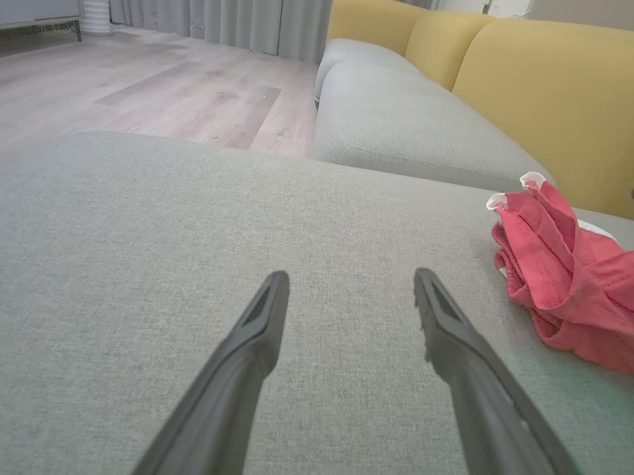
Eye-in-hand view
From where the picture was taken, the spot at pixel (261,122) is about 66.5 inches away.
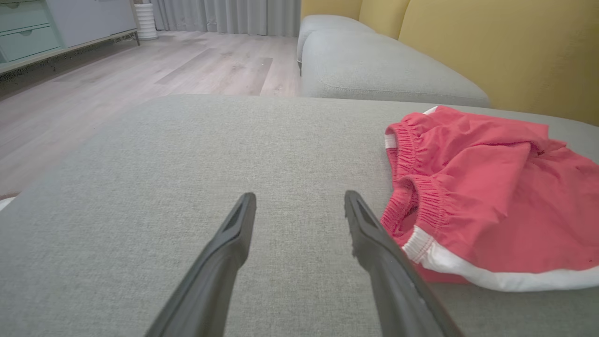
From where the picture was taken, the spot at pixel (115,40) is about 97.6 inches away.
